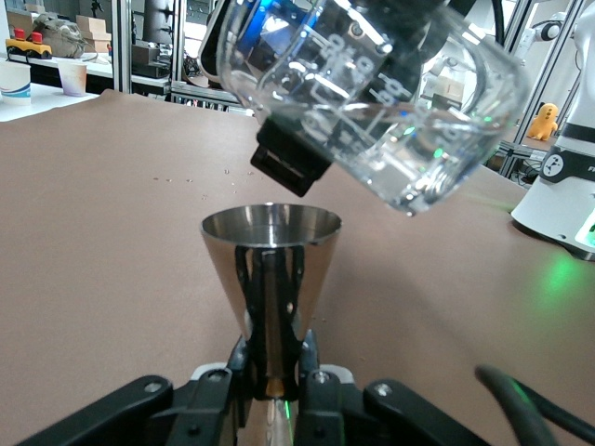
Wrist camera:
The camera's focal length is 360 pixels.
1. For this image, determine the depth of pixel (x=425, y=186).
around 0.177 metres
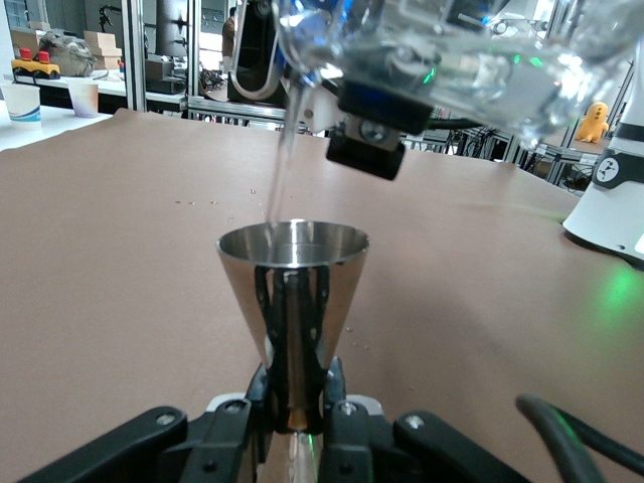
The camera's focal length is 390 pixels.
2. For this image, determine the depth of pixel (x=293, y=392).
around 0.125 metres
